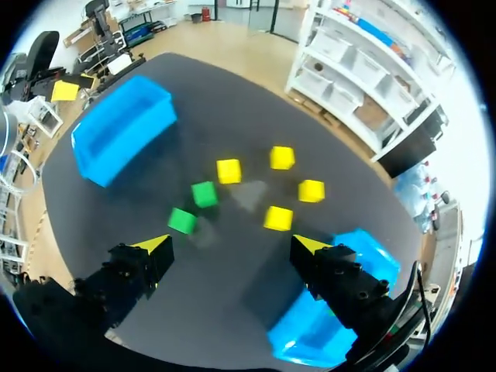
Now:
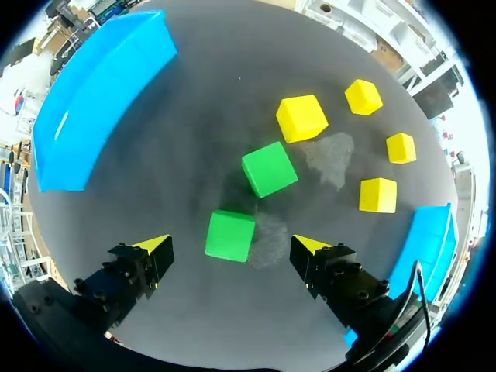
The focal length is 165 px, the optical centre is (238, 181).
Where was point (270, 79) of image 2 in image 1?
[222, 146]
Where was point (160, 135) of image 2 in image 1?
[158, 169]
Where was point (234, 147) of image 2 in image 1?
[193, 183]
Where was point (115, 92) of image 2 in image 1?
[137, 136]
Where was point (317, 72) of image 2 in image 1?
[255, 141]
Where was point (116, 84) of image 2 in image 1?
[138, 132]
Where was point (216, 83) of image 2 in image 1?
[192, 145]
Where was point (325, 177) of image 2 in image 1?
[242, 205]
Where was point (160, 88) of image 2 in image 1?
[162, 141]
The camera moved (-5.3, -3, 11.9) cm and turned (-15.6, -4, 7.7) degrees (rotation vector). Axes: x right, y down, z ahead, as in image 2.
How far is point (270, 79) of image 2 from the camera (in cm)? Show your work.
Same point in image 1: (222, 146)
Lens distortion: too large to triangulate
Estimated depth: about 13.8 cm
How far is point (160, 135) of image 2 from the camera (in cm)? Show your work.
Same point in image 1: (158, 169)
Lens distortion: too large to triangulate
Estimated depth: about 13.8 cm
